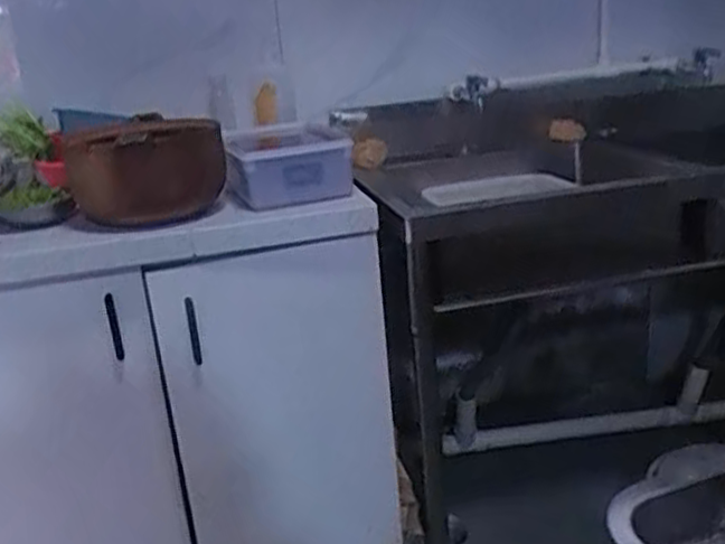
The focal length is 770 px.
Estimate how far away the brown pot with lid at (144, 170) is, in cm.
129.6
